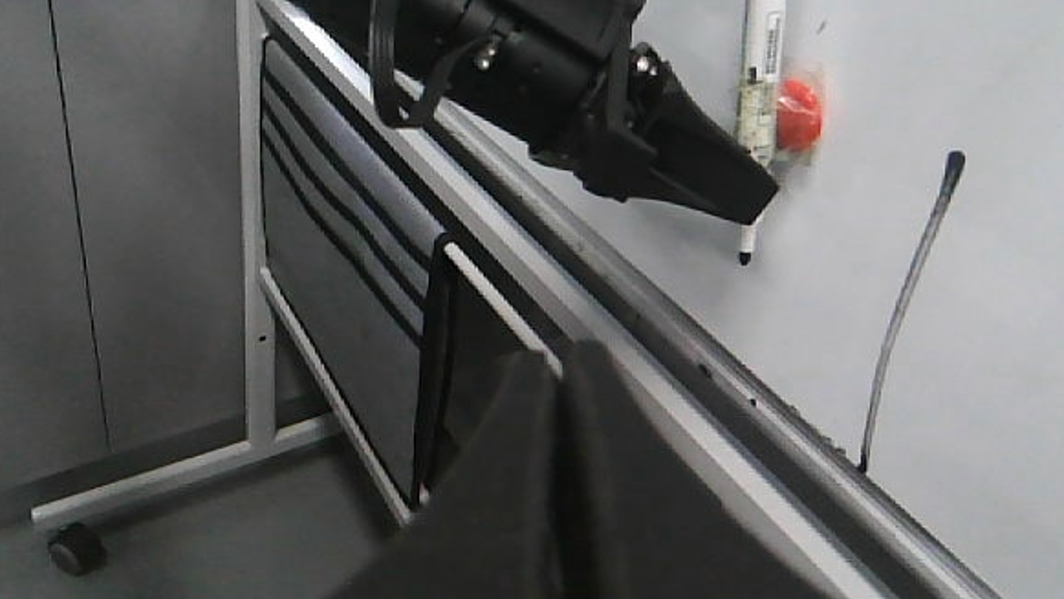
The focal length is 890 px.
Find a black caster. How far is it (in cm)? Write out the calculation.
Location: (76, 546)
Edges: (65, 527), (87, 571)
Size in the image = sqrt((87 - 65)^2 + (571 - 527)^2) = 49 px
Physical size: about 6.4 cm
Distance from the camera = focal length * physical size / size in the image = 890 * 6.4 / 49 = 116.2 cm
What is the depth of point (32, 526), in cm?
115.1
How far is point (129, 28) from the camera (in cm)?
92.4
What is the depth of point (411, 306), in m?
0.708
